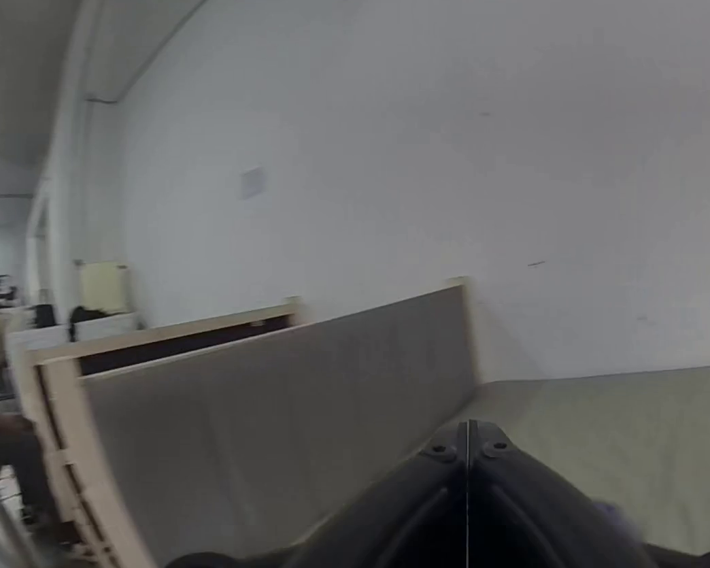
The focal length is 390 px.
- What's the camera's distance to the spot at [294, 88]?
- The spot at [294, 88] sits about 70.5 inches away.
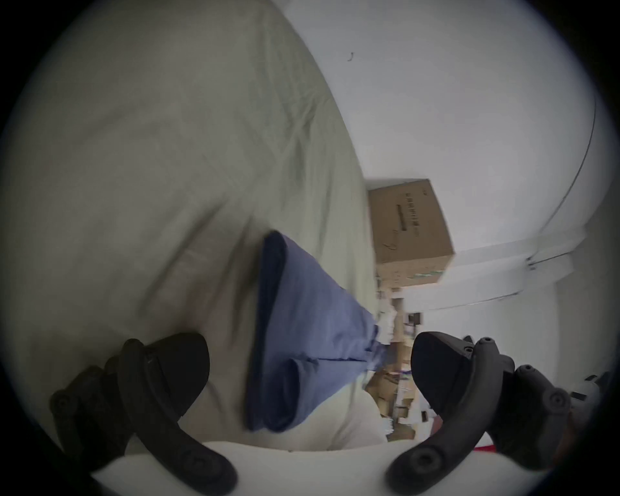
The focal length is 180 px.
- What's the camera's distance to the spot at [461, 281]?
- The spot at [461, 281] sits about 108.6 inches away.
